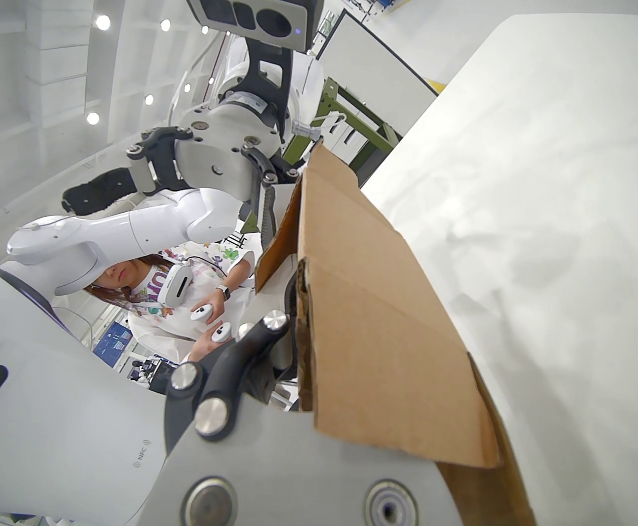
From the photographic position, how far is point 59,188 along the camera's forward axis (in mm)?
3477

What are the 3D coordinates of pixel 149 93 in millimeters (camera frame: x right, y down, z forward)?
(-3226, -3217, 4096)

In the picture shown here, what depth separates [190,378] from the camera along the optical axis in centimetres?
6.9

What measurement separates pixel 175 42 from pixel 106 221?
5.728 metres

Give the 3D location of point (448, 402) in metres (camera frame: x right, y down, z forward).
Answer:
(0.042, 0.045, 0.078)

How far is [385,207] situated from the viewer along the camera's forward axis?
0.418m

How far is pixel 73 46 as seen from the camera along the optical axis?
2668mm

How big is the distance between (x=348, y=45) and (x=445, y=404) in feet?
4.749

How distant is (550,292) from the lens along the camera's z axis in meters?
0.170

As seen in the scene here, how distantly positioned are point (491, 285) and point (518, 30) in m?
0.359

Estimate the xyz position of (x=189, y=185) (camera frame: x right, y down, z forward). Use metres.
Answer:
(-0.097, -0.059, 0.172)

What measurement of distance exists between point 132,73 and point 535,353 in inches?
226.81

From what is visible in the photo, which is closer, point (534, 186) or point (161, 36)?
point (534, 186)

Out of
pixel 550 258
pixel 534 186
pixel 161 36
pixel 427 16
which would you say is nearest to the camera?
pixel 550 258

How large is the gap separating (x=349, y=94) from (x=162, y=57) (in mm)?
5236

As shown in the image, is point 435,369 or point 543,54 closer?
point 435,369

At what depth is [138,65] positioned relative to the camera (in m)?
3.544

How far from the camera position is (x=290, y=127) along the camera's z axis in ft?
0.690

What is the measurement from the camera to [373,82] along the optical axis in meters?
0.997

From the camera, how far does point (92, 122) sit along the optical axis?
11.526ft

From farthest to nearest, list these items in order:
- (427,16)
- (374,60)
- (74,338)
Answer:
(427,16)
(374,60)
(74,338)

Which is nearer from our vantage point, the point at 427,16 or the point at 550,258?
the point at 550,258
